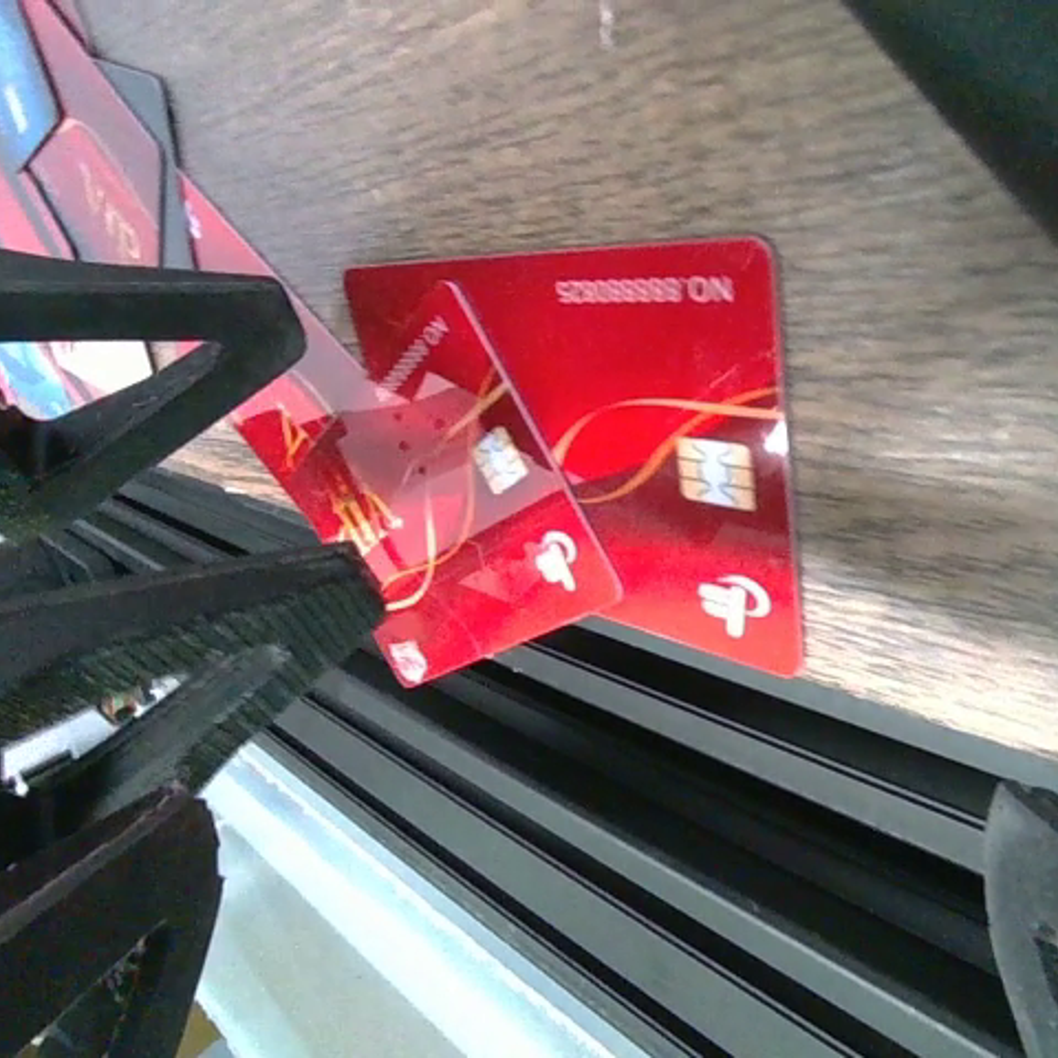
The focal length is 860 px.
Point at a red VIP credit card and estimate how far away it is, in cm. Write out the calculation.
Location: (430, 474)
Edges: (342, 347), (509, 647)
Apparent size = √((509 - 342)² + (647 - 347)²) = 343 px
True size ≈ 6.2 cm
Depth = focal length · true size / apparent size = 860 · 6.2 / 343 = 15.5 cm
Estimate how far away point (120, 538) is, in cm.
32.3
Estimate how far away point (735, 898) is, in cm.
13.5
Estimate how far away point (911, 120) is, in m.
0.074
